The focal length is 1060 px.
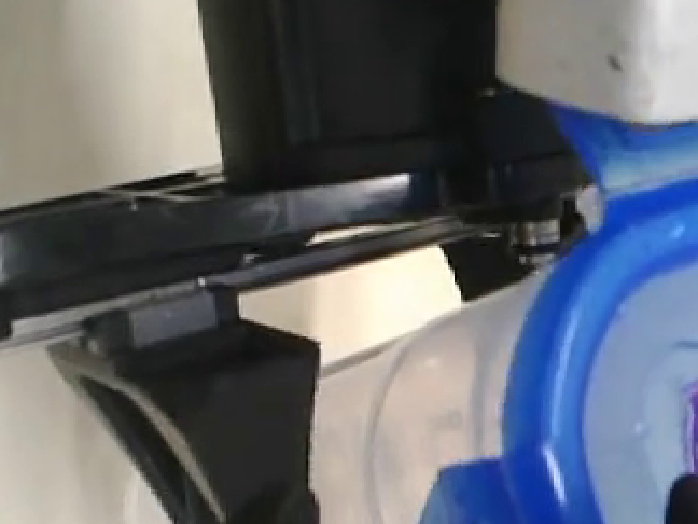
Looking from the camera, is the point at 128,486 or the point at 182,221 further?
the point at 128,486

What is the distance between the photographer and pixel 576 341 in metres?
0.130

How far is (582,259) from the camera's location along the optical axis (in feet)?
0.448

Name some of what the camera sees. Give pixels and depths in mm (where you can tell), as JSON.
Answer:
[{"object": "blue lid", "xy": [604, 371], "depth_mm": 132}, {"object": "clear container", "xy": [397, 451]}]

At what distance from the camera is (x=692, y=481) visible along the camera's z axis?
0.361 feet

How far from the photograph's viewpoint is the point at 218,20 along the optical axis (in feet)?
0.551

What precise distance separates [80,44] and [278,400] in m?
0.175

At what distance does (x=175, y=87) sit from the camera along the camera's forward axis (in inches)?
12.58

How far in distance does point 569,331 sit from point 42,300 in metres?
0.075

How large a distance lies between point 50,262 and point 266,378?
35 mm

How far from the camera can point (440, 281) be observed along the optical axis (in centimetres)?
36.6

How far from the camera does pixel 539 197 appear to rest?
169mm

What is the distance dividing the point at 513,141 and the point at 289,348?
0.048 meters

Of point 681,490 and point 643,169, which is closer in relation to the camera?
point 681,490

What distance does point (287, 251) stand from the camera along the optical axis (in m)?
0.173

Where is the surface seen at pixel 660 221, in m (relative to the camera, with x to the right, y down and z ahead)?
(0.042, -0.006, 0.140)

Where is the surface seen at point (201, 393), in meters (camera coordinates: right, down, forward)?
(-0.021, 0.019, 0.158)

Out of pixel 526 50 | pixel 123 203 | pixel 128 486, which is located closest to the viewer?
pixel 526 50
